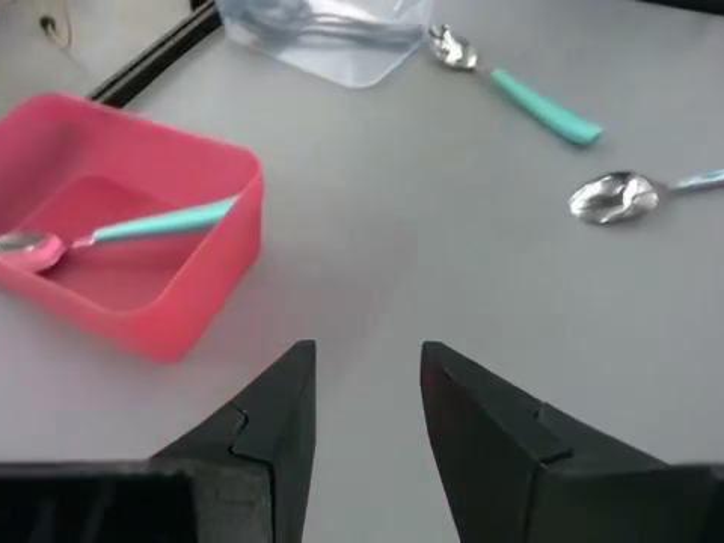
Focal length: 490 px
<question>Reading the photo left to right like a line of English text, do you come to the teal-and-white patterned handle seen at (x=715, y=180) after or before the photo's centre?</question>
<answer>After.</answer>
<question>If you swept your gaze across the photo from one side edge to the other, which edge, left or right, should you start from to reach the teal-and-white patterned handle as early as possible?</question>
<answer>Right.</answer>
<question>To push the pink bin seen at (x=71, y=168) off the nearer of the photo's left and right edges, which side of it do I poke, right or left?</question>
<answer>Right.</answer>
